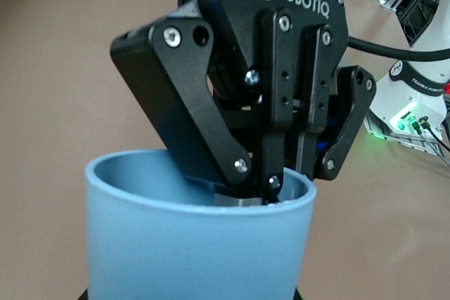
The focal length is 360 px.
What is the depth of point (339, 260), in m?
0.604
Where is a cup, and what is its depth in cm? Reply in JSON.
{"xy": [193, 276], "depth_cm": 10.0}
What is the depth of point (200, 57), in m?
0.123
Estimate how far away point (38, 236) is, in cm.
47.8
